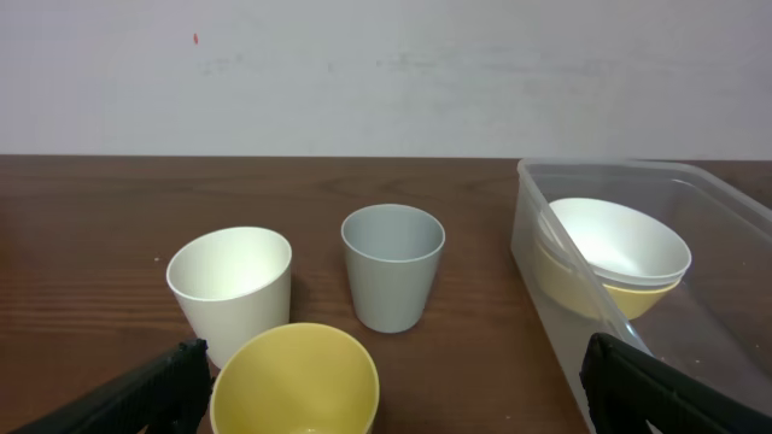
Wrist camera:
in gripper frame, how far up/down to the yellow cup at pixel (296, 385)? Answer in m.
down by 0.115
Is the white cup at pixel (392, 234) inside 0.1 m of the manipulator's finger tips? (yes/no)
no
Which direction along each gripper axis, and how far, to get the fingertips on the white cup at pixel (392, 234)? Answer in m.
right by 0.003; down by 0.085; forward by 0.218
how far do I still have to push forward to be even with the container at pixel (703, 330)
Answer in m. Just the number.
0.182
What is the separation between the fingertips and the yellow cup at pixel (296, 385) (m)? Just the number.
0.155
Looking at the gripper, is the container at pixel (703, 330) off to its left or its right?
right
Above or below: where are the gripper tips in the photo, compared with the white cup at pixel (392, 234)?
below
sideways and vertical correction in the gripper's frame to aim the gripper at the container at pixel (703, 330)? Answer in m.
right by 0.267; down by 0.158
